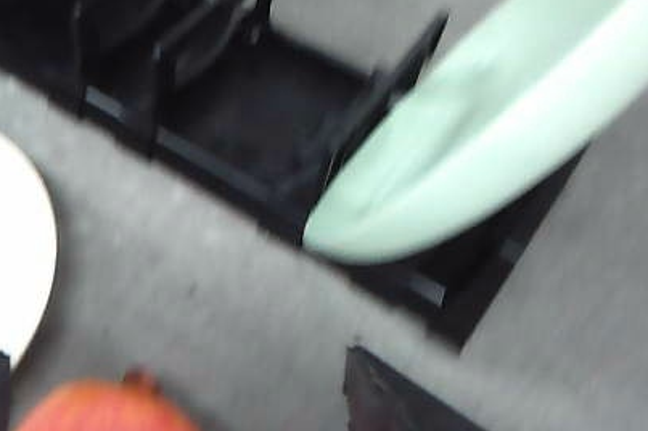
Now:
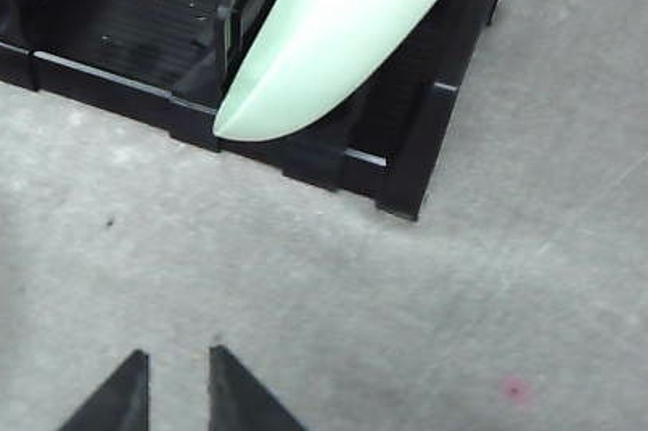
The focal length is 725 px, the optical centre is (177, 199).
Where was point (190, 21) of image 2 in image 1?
[292, 136]
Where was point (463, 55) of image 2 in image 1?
[531, 226]
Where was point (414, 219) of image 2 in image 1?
[458, 351]
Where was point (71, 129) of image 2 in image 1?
[173, 203]
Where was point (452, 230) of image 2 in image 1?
[490, 369]
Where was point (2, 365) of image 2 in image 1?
hidden
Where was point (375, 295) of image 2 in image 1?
hidden
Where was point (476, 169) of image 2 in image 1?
[519, 321]
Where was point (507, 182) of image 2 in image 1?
[544, 339]
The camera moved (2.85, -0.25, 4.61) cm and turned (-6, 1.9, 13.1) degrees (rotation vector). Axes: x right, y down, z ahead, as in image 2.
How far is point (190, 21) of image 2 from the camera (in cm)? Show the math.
Same point in image 1: (292, 136)
Lens distortion: small
With the camera's turn undone = (292, 136) rotated by (6, -1.9, -13.1) degrees = (243, 37)
Parallax in x = 243 - 190 = 53 px
Pixels from centre = 243 - 177 = 66 px
Depth = (focal length × move right - pixels from centre × move ahead) / parallax = (725 × 2.85 - 66 × 4.61) / 53 = (2066.25 - 304.26) / 53 = 1761.99 / 53 = 33.2 cm
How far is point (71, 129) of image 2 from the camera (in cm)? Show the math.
Same point in image 1: (173, 203)
Lens distortion: small
With the camera's turn undone = (173, 203) rotated by (6, -1.9, -13.1) degrees = (141, 131)
Parallax in x = 141 - 71 = 70 px
Pixels from centre = 141 - 177 = -36 px
Depth = (focal length × move right - pixels from centre × move ahead) / parallax = (725 × 2.85 - (-36) × 4.61) / 70 = (2066.25 - (-165.96)) / 70 = 2232.21 / 70 = 31.9 cm
